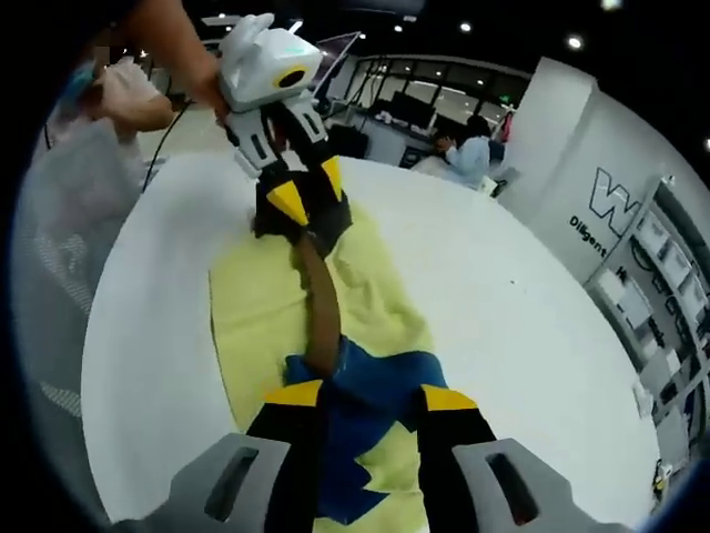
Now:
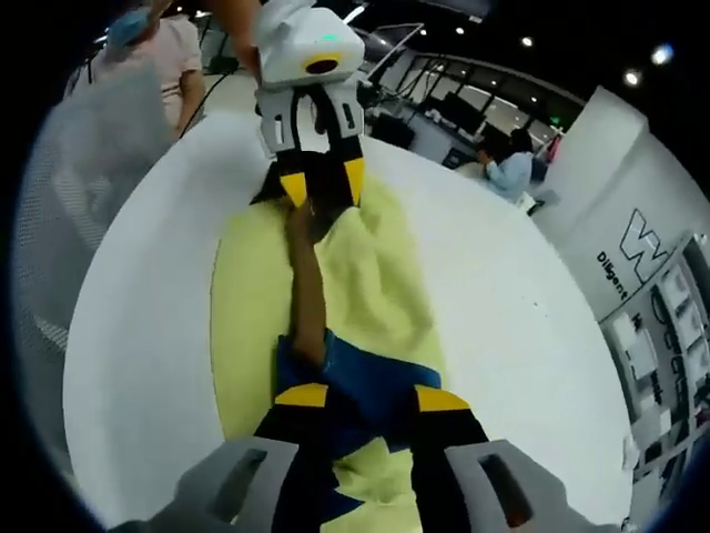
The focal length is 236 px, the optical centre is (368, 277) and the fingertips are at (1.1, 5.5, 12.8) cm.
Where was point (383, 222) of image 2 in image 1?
[355, 231]
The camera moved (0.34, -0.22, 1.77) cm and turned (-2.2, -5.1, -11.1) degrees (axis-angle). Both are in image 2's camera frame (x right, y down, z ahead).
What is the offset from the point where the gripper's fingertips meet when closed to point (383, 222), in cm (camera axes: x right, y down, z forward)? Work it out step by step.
Match in image 1: (355, 231)
Lens distortion: small
Without the rotation = (355, 231) rotated by (2.2, 5.1, 11.1) degrees = (386, 222)
Parallax in x = 386 - 383 = 3 px, too small to triangulate
Depth by eye ≈ 23.9 cm
Right of the camera ≈ 1.6 cm
Down from the camera ≈ -5.7 cm
From the fingertips = (right, down, depth) - fingertips = (1.6, -5.7, 23.9) - (1.1, 5.5, 12.8) = (0.5, -11.2, 11.1) cm
Between the fingers? no
